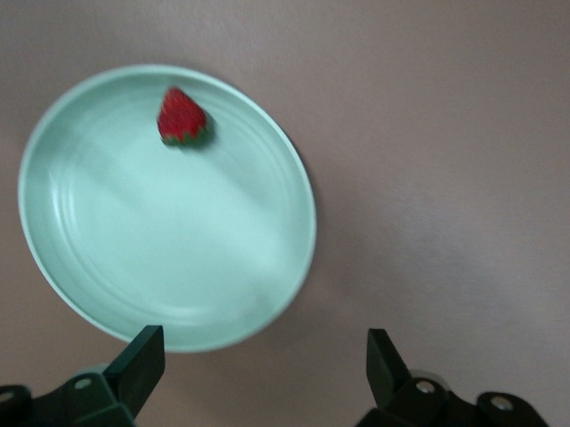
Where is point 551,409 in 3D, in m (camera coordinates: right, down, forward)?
(0.233, 0.170, 0.304)

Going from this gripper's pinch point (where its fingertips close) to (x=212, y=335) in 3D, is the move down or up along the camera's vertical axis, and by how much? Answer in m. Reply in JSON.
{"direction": "down", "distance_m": 0.028}

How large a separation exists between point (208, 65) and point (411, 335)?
0.257m

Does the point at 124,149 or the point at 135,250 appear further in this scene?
the point at 135,250

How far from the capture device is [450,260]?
0.865 feet

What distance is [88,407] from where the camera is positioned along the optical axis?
0.308 feet

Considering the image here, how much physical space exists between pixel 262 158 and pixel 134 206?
10.0 cm

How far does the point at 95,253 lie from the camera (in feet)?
0.845

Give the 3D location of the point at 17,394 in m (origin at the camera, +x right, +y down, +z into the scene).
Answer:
(-0.078, 0.051, 0.099)

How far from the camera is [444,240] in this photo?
259 millimetres

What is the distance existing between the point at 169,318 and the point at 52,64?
0.196 metres

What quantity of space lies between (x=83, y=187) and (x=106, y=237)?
40 millimetres

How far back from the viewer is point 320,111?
23.4 cm

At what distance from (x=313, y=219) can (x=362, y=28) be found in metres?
0.126

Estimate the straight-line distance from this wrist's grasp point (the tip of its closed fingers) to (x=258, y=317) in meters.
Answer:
0.090

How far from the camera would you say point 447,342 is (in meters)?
0.285

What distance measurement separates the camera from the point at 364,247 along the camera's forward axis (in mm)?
261

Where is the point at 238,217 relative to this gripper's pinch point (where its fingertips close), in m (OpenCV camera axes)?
(-0.025, -0.062, 0.086)

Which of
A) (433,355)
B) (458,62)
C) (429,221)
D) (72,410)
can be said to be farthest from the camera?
(433,355)

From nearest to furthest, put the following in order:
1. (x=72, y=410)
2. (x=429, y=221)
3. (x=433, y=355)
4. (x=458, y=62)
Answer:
(x=72, y=410)
(x=458, y=62)
(x=429, y=221)
(x=433, y=355)

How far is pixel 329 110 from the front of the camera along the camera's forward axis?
0.233 metres

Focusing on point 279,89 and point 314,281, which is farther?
point 314,281

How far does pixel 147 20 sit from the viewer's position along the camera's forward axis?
21.9cm

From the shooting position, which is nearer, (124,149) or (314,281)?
(124,149)

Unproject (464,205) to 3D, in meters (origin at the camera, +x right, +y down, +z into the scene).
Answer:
(0.129, -0.009, 0.251)

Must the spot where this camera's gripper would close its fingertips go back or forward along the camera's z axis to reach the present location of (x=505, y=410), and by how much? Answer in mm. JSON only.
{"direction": "back", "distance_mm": 72}

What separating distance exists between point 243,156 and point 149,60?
0.088 meters
